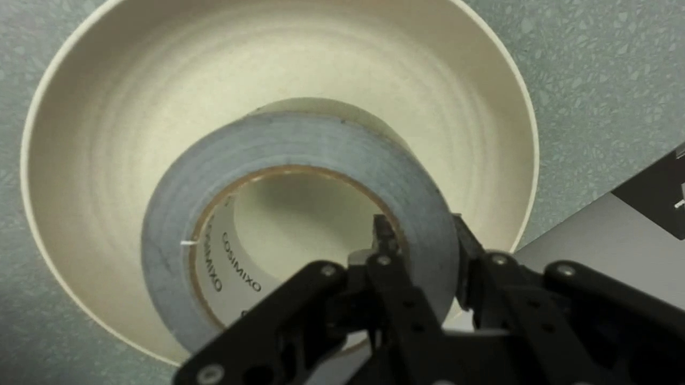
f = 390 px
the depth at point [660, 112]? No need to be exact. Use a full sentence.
Point [660, 112] has a depth from the camera of 25 centimeters.
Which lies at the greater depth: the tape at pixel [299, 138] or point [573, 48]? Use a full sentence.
Looking at the tape at pixel [299, 138] and point [573, 48], the one further back is point [573, 48].
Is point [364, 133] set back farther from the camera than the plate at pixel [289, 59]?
Nope.
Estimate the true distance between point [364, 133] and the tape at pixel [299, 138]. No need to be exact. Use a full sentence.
A straight line from point [364, 133] to the tape at pixel [299, 138] would be 2 centimeters long.
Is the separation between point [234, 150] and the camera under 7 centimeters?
Nope.
